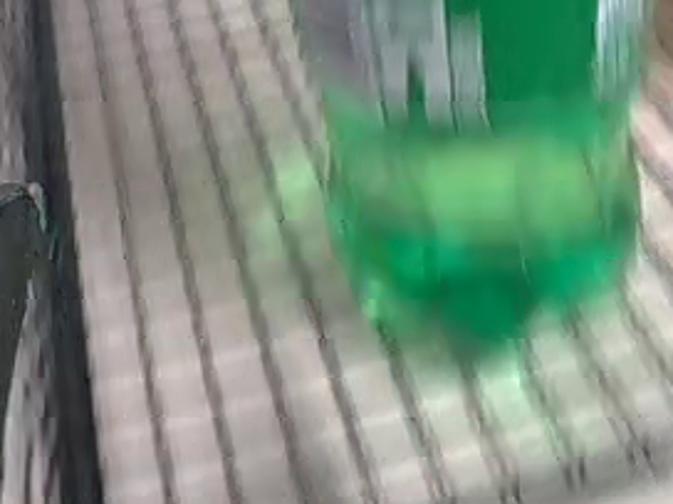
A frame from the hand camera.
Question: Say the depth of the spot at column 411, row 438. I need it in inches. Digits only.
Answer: 7.6

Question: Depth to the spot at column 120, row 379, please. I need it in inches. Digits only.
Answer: 8.2

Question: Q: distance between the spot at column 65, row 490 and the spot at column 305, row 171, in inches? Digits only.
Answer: 3.8

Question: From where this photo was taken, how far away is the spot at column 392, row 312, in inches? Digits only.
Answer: 8.2

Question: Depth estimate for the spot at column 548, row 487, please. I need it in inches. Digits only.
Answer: 7.3

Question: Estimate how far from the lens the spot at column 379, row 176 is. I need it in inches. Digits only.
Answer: 7.0

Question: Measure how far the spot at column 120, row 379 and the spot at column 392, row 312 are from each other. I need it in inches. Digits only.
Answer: 2.3

